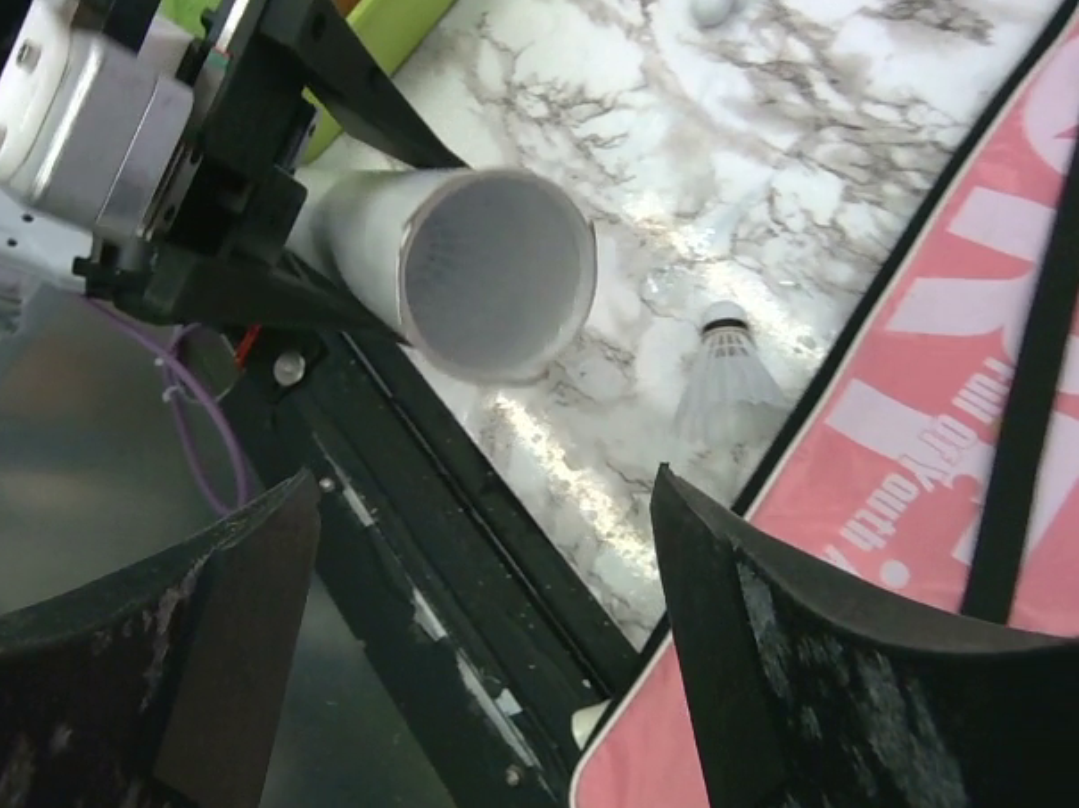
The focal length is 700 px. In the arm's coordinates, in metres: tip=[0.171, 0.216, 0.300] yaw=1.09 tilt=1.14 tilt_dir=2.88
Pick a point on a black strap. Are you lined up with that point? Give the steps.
Black strap: at (994, 575)
Where the gripper would land, going straight down: (718, 520)
Error right in the image: about 0.123 m
Error up in the image: about -0.028 m
Image right, in the arm's axes = (cos(yaw), sin(yaw)) = (cos(1.09), sin(1.09)) = (0.462, 0.887)
Image up, in the arm's axes = (-sin(yaw), cos(yaw)) = (-0.887, 0.462)
Move = error right * image right + error up * image up = 0.123 * (0.462, 0.887) + (-0.028) * (-0.887, 0.462) = (0.082, 0.096) m
Goal = tip + move = (0.171, 0.216) + (0.082, 0.096) = (0.253, 0.312) m
Distance to move = sqrt(0.082^2 + 0.096^2) = 0.126 m
Lined up (within 0.02 m)? 0.126 >= 0.02, so no
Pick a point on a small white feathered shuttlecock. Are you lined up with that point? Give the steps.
Small white feathered shuttlecock: at (732, 405)
Where the gripper would land, going straight down: (718, 520)
Error right in the image: about 0.012 m
Error up in the image: about 0.066 m
Image right, in the arm's axes = (cos(yaw), sin(yaw)) = (cos(1.09), sin(1.09)) = (0.462, 0.887)
Image up, in the arm's axes = (-sin(yaw), cos(yaw)) = (-0.887, 0.462)
Move = error right * image right + error up * image up = 0.012 * (0.462, 0.887) + 0.066 * (-0.887, 0.462) = (-0.053, 0.041) m
Goal = tip + move = (0.171, 0.216) + (-0.053, 0.041) = (0.118, 0.257) m
Distance to move = sqrt((-0.053)^2 + 0.041^2) = 0.067 m
Lined up (within 0.02 m)? 0.067 >= 0.02, so no
